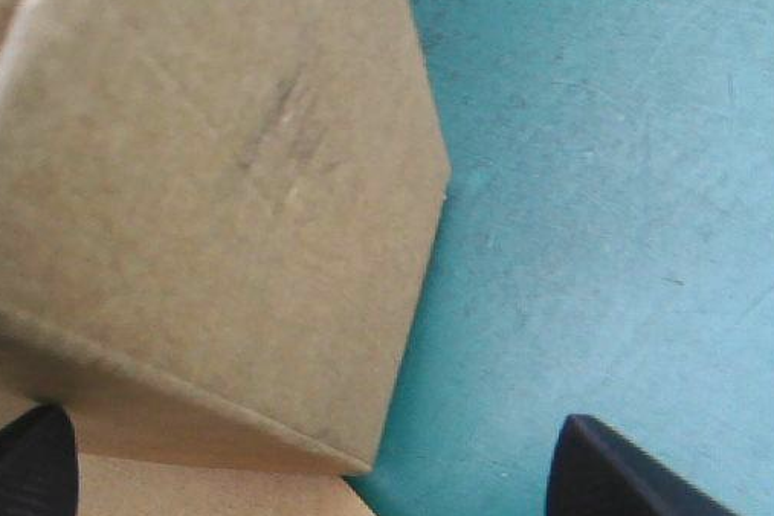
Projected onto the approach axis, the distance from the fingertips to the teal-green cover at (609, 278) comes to 11.6 cm.
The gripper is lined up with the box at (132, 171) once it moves 2.3 cm left and 5.1 cm up.
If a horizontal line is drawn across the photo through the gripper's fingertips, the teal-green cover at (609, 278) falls above it.
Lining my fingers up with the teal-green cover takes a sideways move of 9.3 cm right.
